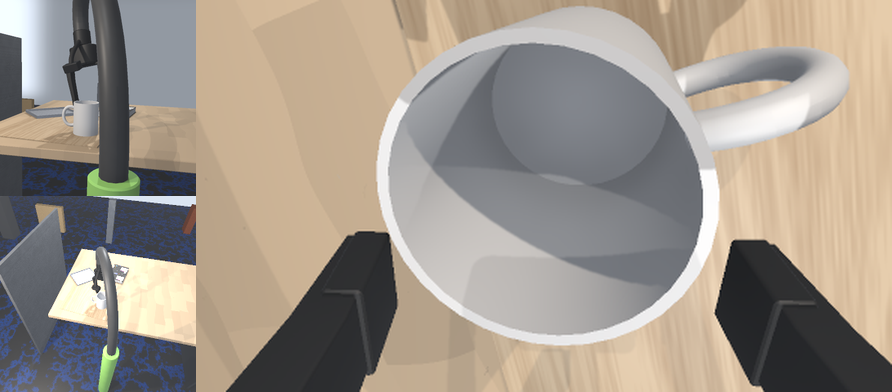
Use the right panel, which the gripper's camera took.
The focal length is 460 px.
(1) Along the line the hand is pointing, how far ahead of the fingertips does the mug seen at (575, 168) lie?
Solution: Estimated 78 mm.
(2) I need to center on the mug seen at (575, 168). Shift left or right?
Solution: Right!
